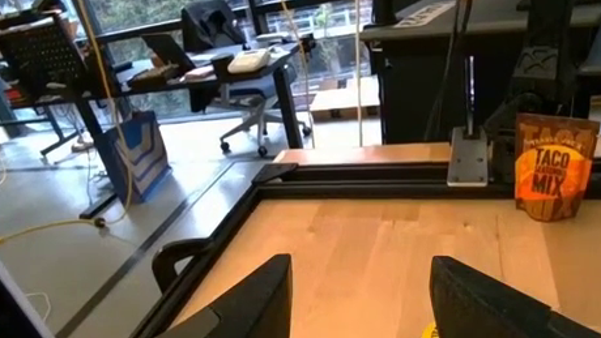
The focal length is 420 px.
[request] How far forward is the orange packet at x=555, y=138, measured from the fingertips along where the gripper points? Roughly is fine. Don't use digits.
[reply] fourteen inches
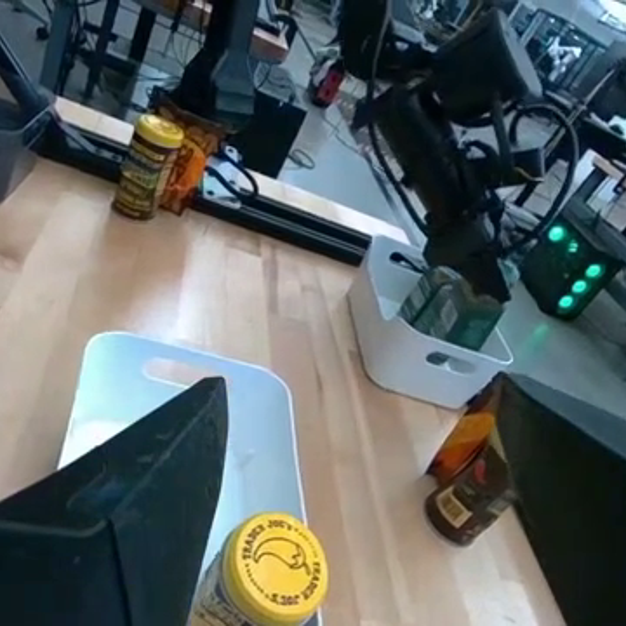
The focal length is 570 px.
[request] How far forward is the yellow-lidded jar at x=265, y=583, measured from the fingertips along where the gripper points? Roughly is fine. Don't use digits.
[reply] three inches
